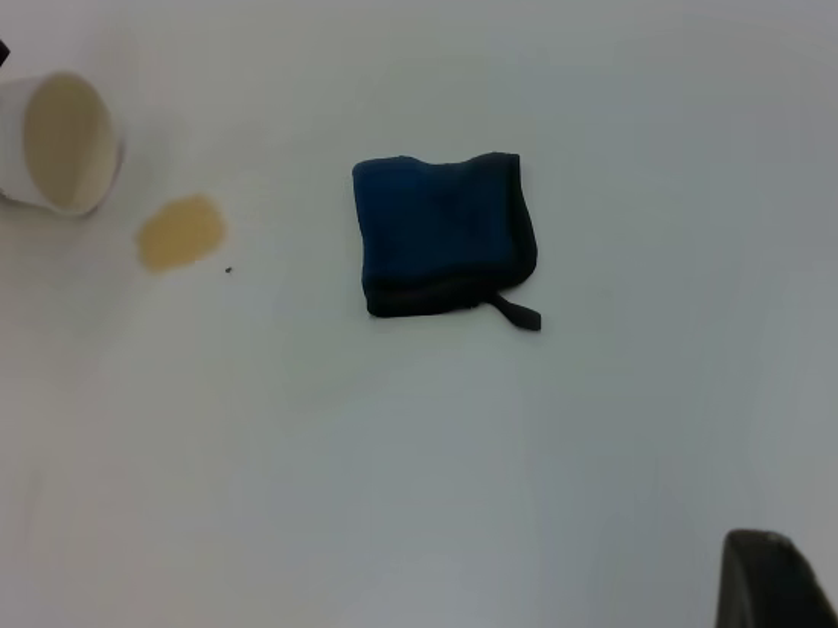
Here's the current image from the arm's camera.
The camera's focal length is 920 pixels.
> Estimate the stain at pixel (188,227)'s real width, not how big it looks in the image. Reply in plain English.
Approximately 5.6 cm.
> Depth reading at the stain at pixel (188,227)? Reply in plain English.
The camera is 60.8 cm from the stain at pixel (188,227).
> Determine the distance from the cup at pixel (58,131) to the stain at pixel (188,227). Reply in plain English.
Somewhere around 10.0 cm.
